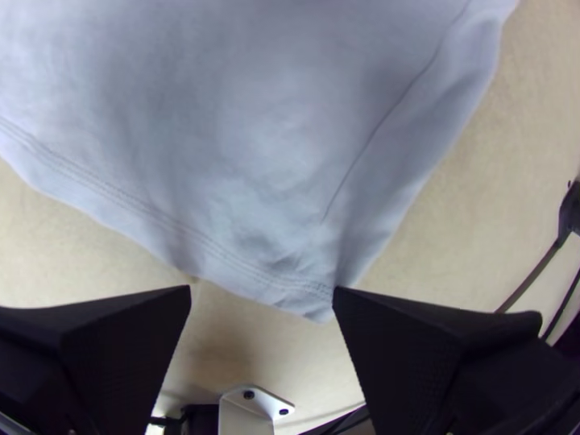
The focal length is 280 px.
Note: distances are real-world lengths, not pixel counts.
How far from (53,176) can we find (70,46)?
0.056 meters

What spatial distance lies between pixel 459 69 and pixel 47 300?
246 mm

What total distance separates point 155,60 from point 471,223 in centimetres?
16.8

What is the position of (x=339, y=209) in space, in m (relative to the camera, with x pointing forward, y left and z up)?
(0.114, -0.020, 0.003)

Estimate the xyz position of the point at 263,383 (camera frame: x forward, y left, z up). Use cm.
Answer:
(15.7, 1.5, -10.7)

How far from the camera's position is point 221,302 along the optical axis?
0.409 ft

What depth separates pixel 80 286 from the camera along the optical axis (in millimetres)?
109

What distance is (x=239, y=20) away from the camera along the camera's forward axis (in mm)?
78

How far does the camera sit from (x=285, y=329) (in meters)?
0.138

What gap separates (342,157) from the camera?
0.347 feet

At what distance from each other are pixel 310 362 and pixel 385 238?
8.9 centimetres

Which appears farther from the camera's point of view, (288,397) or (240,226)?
(288,397)

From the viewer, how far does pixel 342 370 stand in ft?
0.536

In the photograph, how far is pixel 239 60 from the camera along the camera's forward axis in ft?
0.278

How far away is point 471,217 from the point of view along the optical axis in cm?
13.0

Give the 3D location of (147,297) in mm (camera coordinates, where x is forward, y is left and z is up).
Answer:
(73, 42, -24)

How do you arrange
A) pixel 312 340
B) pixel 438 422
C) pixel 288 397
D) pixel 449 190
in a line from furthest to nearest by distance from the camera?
pixel 288 397 → pixel 312 340 → pixel 449 190 → pixel 438 422

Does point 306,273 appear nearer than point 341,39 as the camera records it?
No

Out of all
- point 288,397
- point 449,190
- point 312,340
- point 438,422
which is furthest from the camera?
point 288,397

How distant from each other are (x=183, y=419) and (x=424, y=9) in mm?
281

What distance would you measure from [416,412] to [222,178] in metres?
0.100

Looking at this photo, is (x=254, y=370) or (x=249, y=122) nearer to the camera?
(x=249, y=122)

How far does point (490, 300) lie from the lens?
0.168 meters
